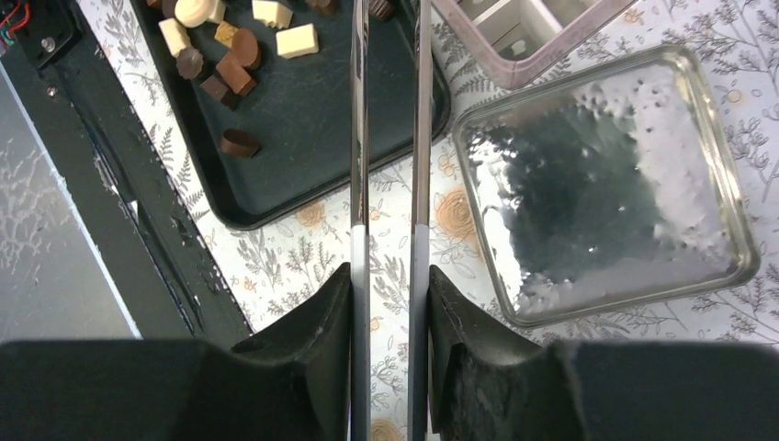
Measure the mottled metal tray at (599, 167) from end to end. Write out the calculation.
Physical size ~ 18.7 cm
Opposite edges: (573, 75), (634, 303)
Size in the image = sqrt((634 - 573)**2 + (303 - 75)**2) = 236 px
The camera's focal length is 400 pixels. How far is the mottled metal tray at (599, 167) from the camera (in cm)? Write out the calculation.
Depth = focal length * physical size / size in the image = 400 * 18.7 / 236 = 31.7 cm
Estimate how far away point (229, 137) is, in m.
0.36
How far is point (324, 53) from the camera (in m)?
0.36
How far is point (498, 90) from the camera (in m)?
0.33
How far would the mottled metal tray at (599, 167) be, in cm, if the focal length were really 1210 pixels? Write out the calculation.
Depth = focal length * physical size / size in the image = 1210 * 18.7 / 236 = 95.9 cm
